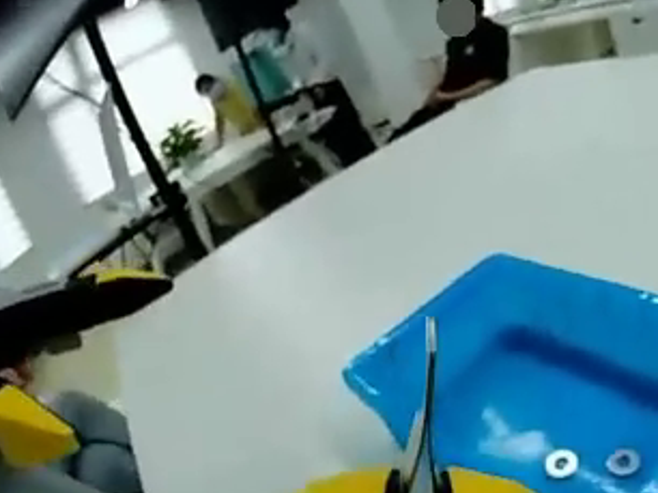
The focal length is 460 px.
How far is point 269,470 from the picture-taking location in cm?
26.2

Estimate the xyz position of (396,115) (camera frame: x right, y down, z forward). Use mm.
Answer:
(608, -1230, 4110)

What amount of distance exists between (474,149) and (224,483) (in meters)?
0.56

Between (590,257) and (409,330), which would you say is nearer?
(409,330)

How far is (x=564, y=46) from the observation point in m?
2.96

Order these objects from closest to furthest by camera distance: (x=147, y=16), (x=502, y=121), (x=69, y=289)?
(x=69, y=289)
(x=502, y=121)
(x=147, y=16)

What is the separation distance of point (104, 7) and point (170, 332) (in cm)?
417.1

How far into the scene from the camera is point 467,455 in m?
0.20

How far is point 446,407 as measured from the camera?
0.24 m

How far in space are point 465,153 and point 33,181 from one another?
13.277 ft

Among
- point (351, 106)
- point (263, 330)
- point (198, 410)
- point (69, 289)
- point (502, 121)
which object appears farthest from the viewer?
point (351, 106)

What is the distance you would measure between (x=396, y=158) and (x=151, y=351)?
1.684 ft

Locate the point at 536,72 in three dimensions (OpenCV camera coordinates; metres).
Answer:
(0.528, -0.465, 1.041)

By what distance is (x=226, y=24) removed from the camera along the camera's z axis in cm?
178.1

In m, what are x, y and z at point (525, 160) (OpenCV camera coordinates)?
(0.241, -0.109, 0.520)

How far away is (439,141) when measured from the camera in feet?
2.55

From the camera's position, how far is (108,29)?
351.5 cm

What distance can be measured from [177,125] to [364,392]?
10.239 feet

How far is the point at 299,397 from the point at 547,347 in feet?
0.57

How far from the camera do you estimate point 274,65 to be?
1798mm

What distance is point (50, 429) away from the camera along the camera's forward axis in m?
0.13

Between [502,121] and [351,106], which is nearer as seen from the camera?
[502,121]
